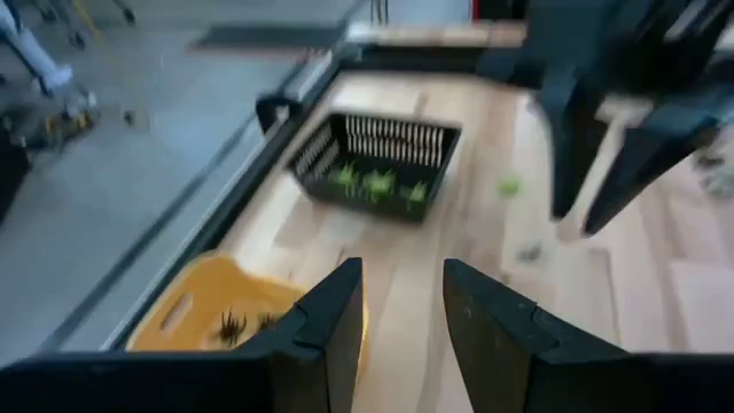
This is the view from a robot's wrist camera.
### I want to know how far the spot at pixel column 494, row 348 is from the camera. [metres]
about 0.072 m

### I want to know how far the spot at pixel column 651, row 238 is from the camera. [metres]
about 0.323 m

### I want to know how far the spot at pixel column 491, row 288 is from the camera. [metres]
about 0.083 m

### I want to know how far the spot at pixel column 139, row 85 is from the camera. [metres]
about 2.613 m

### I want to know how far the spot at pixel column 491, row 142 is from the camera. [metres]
about 0.436 m

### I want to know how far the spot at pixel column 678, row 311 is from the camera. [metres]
about 0.277 m

